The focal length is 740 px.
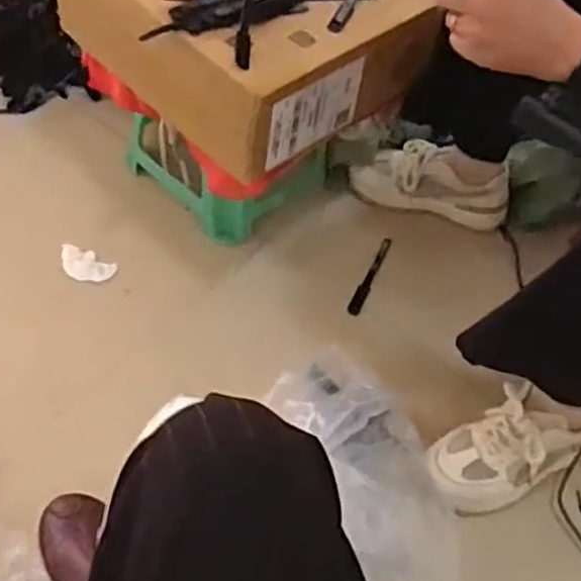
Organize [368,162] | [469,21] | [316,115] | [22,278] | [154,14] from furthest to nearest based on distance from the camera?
[368,162] → [22,278] → [316,115] → [154,14] → [469,21]

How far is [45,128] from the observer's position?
1.22m

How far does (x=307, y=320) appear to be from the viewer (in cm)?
105.9

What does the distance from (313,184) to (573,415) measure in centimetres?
51.9

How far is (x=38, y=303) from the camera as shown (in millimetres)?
1021

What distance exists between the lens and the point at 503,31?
601mm

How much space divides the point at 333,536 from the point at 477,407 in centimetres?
53.3

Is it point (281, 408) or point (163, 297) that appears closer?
point (281, 408)

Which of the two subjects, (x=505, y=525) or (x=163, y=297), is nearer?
(x=505, y=525)

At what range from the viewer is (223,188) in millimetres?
986

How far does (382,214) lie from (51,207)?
20.07 inches

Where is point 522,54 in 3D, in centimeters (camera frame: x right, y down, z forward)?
(19.1, -19.4, 60.2)

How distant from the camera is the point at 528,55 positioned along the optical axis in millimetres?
601

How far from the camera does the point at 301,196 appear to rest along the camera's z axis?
1172mm

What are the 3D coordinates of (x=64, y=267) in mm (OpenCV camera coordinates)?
(-323, -34, 1062)

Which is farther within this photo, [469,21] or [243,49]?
[243,49]

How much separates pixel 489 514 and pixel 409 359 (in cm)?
22.7

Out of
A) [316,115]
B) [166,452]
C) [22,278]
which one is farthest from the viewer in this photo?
[22,278]

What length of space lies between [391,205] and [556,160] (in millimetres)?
254

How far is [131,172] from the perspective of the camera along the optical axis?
46.52 inches

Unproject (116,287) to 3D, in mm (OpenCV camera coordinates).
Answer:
(-247, -5, 1061)

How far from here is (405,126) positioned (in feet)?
4.23

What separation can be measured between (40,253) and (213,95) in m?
0.41
